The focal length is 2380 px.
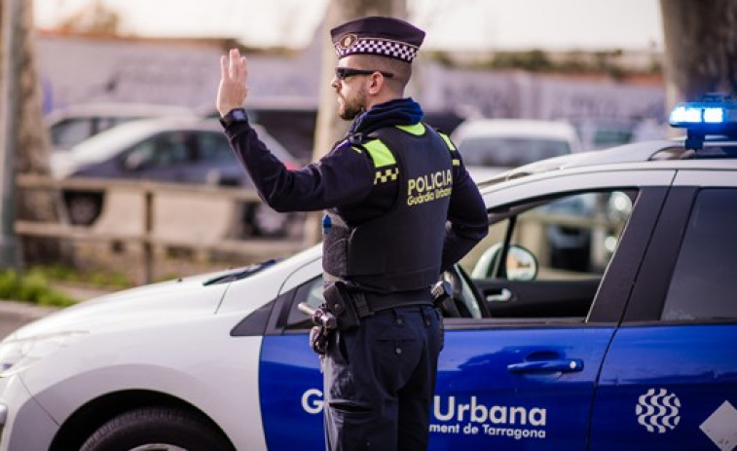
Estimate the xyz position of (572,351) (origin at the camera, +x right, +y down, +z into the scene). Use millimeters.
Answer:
(668, 410, 7770)

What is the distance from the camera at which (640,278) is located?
7895mm

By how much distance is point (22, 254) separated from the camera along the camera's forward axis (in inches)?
958

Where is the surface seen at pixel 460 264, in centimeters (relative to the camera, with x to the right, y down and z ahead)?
(36, 15, 927)

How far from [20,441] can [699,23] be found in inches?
403

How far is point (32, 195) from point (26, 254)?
26.3 inches

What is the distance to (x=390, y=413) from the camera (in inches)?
272

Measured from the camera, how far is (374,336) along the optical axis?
690cm

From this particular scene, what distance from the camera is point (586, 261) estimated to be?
82.1ft

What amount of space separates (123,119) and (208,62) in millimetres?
14017

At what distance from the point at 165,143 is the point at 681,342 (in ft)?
89.4

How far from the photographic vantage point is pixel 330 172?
260 inches

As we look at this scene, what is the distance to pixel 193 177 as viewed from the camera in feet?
113

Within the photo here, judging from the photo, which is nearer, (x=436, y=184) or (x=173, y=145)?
(x=436, y=184)

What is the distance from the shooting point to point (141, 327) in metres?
8.57

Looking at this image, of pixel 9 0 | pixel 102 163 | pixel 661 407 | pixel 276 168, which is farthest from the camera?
pixel 102 163

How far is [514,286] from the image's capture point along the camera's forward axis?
1023 centimetres

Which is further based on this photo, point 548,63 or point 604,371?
point 548,63

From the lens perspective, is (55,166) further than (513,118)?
No

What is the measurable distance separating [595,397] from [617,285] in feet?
1.56

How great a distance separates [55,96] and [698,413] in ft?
178

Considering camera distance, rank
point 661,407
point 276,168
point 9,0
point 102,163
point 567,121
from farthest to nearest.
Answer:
point 567,121, point 102,163, point 9,0, point 661,407, point 276,168

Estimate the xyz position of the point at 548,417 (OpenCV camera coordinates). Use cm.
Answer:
(58, 62, 770)
